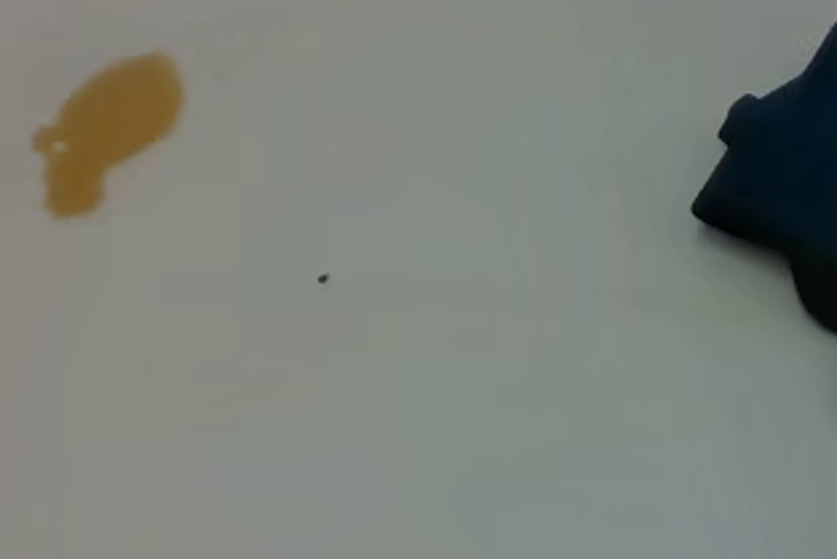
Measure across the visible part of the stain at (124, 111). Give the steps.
Actual size ~ 7.4 cm
Endpoints: (45, 191), (172, 64)
Apparent size = sqrt((172 - 45)**2 + (191 - 64)**2) = 180 px
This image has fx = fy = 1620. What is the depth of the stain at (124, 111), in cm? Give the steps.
Depth = focal length * actual size / apparent size = 1620 * 7.4 / 180 = 66.6 cm
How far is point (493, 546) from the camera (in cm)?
53.5
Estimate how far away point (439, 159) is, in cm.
62.5
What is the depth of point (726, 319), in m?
0.577
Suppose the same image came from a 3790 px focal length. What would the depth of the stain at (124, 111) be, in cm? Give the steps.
Depth = focal length * actual size / apparent size = 3790 * 7.4 / 180 = 155.8 cm
